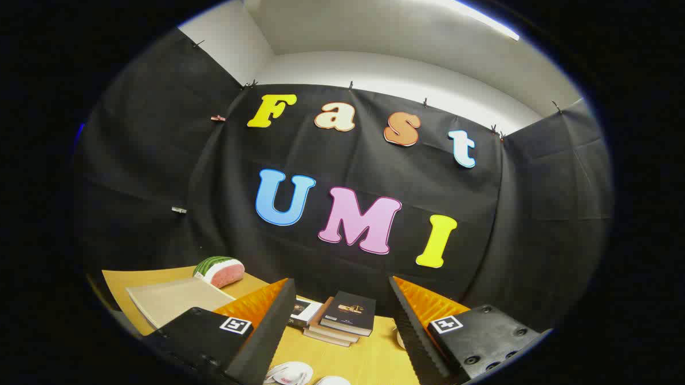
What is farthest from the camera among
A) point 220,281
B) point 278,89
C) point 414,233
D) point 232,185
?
point 278,89

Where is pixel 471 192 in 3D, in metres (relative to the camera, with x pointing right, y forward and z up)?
(0.715, 0.867, 0.012)

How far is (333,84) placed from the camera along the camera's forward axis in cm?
118.7

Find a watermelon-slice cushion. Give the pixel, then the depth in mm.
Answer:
(220, 270), 556 mm

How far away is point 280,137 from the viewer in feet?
3.453

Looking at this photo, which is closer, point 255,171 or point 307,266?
point 307,266

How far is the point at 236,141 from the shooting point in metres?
1.094

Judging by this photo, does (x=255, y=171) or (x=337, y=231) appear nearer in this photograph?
(x=337, y=231)

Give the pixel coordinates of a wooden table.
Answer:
(368, 356)

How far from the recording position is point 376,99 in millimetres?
1053

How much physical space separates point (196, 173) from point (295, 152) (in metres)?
0.758

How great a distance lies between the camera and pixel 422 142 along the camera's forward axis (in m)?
0.962

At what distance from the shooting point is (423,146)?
0.955m

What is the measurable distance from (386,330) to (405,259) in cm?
41.0

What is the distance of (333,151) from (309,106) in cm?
43.2

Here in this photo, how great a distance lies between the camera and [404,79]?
113.4 centimetres

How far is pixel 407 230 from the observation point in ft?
2.820

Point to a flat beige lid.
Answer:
(173, 298)

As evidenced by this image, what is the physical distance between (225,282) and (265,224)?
1.416 feet

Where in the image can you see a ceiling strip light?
[460, 10]

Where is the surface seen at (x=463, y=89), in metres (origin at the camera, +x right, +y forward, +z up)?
(0.980, 1.067, 0.995)
